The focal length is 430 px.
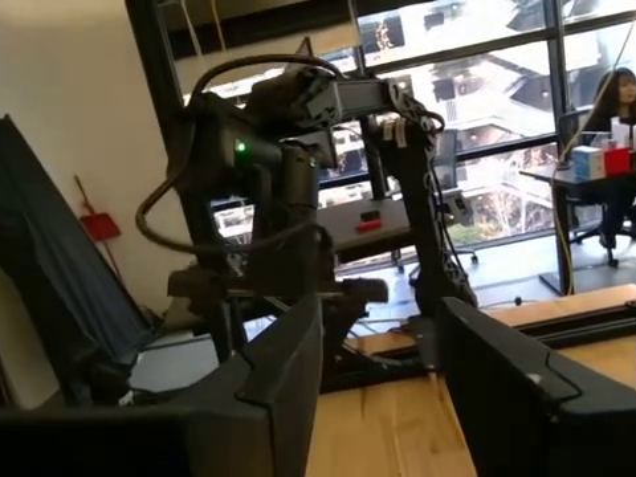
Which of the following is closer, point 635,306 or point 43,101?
point 635,306

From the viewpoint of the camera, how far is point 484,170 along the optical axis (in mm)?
3670

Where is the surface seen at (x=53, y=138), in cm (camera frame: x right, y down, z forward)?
(-215.7, -81.9, 363.5)

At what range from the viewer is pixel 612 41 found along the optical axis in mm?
3260

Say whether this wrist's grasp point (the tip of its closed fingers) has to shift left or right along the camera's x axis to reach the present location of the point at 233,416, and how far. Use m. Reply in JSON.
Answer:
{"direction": "left", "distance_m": 0.027}

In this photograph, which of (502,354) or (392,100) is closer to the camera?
(502,354)

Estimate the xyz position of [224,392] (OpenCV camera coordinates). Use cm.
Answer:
(-1.3, 2.2, 6.2)

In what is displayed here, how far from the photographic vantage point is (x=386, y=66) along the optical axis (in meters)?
3.579

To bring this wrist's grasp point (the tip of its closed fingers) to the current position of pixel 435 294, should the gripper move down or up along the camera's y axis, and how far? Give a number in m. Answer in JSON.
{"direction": "down", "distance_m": 0.073}

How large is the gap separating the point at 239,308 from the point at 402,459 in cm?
34.5

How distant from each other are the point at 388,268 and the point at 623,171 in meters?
2.008

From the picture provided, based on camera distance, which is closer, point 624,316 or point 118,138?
point 624,316

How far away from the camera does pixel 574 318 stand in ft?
2.505

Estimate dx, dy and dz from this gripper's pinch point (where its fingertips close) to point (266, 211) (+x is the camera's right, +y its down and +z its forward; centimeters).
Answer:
(-6.0, -4.2, 25.8)

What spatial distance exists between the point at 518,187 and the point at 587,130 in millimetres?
1184

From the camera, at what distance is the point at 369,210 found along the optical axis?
1474 millimetres

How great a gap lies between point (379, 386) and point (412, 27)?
3.464m

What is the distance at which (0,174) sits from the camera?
8.935ft

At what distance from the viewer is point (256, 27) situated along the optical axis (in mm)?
3461

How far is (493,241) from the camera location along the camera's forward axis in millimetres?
3806

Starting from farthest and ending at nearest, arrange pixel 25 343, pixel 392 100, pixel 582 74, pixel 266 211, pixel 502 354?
pixel 582 74 → pixel 25 343 → pixel 392 100 → pixel 266 211 → pixel 502 354

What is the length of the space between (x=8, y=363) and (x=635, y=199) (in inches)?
165.03

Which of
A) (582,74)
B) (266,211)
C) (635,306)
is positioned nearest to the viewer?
(266,211)

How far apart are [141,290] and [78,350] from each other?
349.0 cm

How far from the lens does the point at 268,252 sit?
0.357 m

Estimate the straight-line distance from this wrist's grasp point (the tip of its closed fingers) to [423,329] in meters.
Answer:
0.762

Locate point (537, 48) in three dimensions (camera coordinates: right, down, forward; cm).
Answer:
(181.5, -157.5, 340.4)
